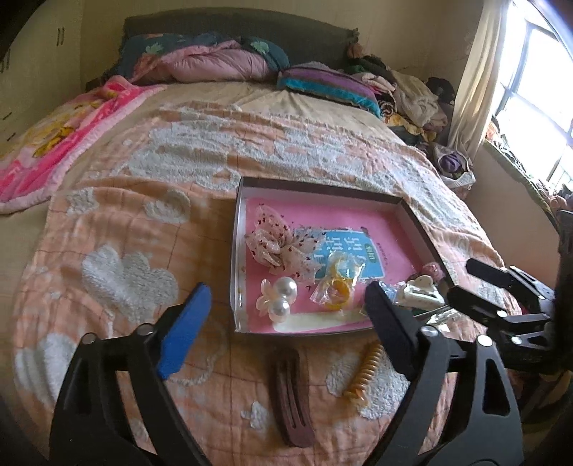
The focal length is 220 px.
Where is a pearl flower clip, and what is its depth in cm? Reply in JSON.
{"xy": [277, 299], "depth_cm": 19.8}
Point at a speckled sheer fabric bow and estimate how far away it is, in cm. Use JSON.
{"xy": [279, 244], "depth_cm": 25.2}
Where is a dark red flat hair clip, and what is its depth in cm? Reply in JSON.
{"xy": [292, 394], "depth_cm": 16.4}
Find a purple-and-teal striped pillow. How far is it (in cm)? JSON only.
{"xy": [330, 84], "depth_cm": 96.7}
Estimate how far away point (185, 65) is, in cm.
81.5
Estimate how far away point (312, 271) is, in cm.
23.1
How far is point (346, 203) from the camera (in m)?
0.366
